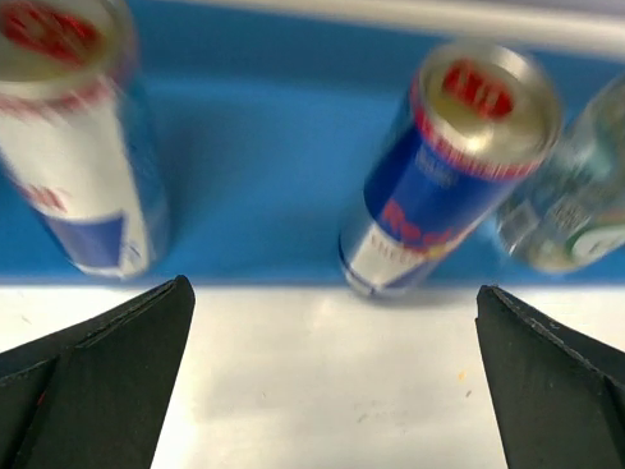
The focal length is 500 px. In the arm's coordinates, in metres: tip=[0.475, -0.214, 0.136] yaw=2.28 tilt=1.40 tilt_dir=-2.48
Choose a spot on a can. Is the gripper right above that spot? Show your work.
Can: pixel (40, 33)
Going straight down, the gripper lands at: (282, 382)
Error right in the picture ≈ -0.089 m
Error up in the picture ≈ 0.054 m
Picture right, in the arm's axes = (cos(yaw), sin(yaw)) = (cos(2.28), sin(2.28)) = (-0.651, 0.759)
Picture up, in the arm's axes = (-sin(yaw), cos(yaw)) = (-0.759, -0.651)
Move = error right * picture right + error up * picture up = -0.089 * (-0.651, 0.759) + 0.054 * (-0.759, -0.651) = (0.017, -0.103) m
New position = tip + move = (0.475, -0.214) + (0.017, -0.103) = (0.492, -0.317) m
Distance to move = sqrt(0.017^2 + (-0.103)^2) = 0.104 m
Lined up (within 0.02 m)? 0.104 >= 0.02, so no
